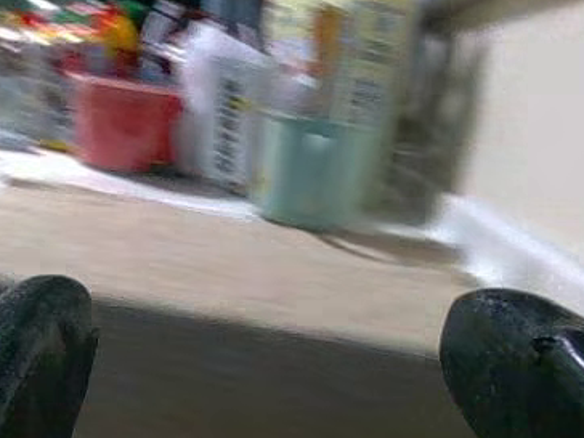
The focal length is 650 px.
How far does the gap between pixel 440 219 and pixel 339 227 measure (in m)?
0.111

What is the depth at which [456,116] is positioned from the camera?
59.4cm

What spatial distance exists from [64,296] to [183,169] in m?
0.520

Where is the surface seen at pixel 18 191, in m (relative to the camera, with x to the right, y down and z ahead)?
(-0.187, -0.019, 0.426)

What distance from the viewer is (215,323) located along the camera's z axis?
263mm

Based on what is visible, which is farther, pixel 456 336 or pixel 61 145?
pixel 61 145

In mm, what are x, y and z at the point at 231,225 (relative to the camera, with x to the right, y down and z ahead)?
(-42, 5, 440)

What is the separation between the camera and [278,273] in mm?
343

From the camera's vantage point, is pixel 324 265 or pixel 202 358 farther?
pixel 324 265

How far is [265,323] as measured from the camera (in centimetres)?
26.6

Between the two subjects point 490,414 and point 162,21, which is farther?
point 162,21

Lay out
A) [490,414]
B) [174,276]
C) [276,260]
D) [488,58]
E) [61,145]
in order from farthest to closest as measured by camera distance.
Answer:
[61,145]
[488,58]
[276,260]
[174,276]
[490,414]

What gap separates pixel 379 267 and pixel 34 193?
0.785 ft

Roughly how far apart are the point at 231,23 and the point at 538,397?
0.664m

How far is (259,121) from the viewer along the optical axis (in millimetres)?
554

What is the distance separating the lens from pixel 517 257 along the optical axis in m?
0.386

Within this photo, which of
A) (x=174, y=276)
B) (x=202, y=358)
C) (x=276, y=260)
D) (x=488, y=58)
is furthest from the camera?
(x=488, y=58)

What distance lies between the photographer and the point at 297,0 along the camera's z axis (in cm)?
63.4

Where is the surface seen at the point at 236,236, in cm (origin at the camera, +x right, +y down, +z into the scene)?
(-3.6, 1.2, 41.0)

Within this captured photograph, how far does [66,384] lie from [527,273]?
32.5cm

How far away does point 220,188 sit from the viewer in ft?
1.882

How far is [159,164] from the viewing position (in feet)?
1.949
